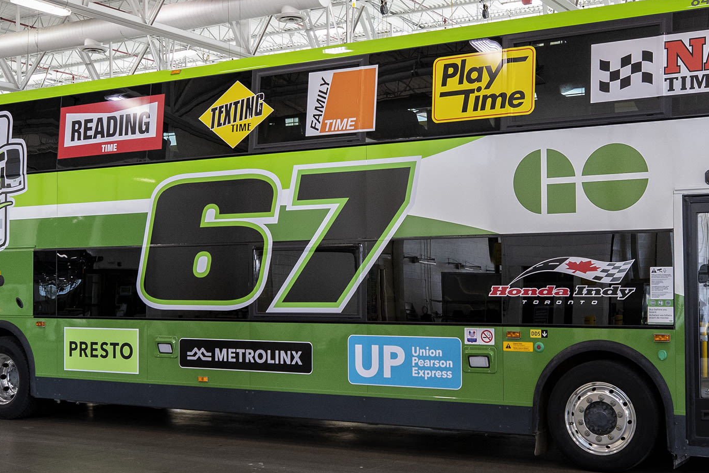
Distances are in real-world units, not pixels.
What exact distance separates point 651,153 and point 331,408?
3.57 metres

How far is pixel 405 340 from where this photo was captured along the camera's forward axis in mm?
8172

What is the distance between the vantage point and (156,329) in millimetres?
9675

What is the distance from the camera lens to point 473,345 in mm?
7855

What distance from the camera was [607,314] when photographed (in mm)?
7317

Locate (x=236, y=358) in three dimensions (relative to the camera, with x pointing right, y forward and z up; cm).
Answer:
(-113, 916, -118)

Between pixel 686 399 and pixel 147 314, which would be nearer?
pixel 686 399

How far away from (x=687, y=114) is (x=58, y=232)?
21.6ft

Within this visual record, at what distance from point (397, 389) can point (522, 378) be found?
115 centimetres

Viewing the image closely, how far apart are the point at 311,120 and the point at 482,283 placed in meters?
2.25

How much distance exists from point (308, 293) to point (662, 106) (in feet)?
11.4

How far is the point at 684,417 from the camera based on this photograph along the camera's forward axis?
7.02 m

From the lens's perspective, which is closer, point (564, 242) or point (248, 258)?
point (564, 242)

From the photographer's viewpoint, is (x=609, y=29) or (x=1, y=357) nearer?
(x=609, y=29)

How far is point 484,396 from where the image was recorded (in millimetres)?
7810

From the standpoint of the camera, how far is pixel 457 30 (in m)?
8.13

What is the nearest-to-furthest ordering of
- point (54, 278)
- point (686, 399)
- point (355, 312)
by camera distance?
point (686, 399)
point (355, 312)
point (54, 278)

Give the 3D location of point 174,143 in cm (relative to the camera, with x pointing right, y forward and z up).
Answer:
(-180, 956, 93)

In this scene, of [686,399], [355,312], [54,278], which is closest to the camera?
[686,399]

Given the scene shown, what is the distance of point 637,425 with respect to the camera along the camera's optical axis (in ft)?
23.9

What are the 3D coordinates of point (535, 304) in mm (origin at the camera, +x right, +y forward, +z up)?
(1468, 7610, -551)

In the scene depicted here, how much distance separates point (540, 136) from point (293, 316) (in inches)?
111

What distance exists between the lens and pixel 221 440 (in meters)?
9.40
